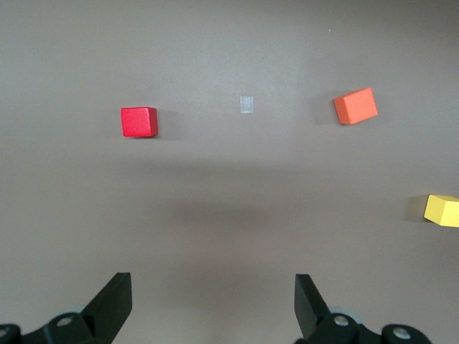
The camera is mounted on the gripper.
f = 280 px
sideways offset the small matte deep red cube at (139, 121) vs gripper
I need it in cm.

14.8 cm to the left

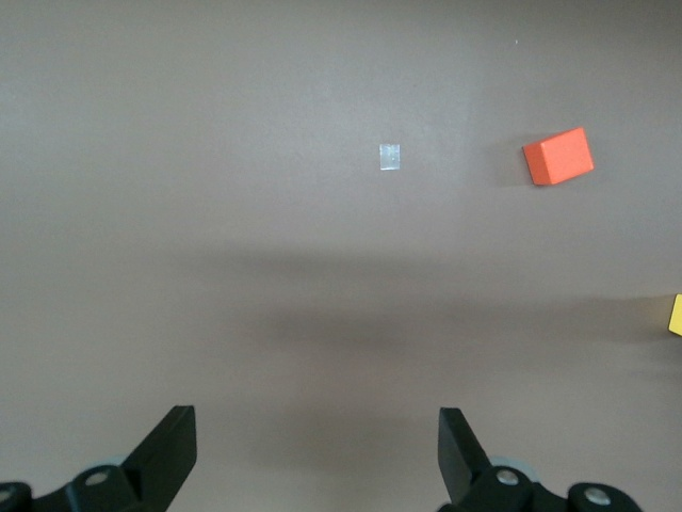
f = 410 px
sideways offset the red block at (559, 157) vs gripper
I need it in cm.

24.9 cm to the right

